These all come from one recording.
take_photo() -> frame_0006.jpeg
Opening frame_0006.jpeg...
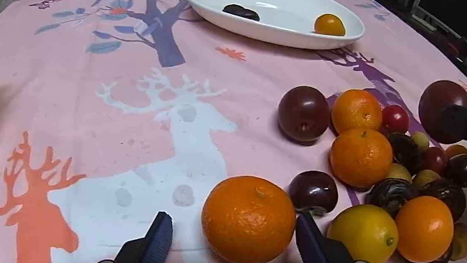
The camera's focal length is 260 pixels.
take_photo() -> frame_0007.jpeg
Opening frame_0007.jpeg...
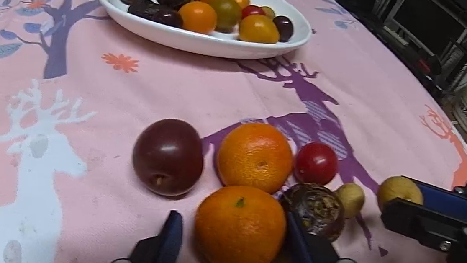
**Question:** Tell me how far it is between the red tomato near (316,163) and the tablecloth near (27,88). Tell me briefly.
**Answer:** 21.9 centimeters or so.

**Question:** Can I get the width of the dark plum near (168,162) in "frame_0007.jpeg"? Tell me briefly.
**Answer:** Approximately 3.6 centimeters.

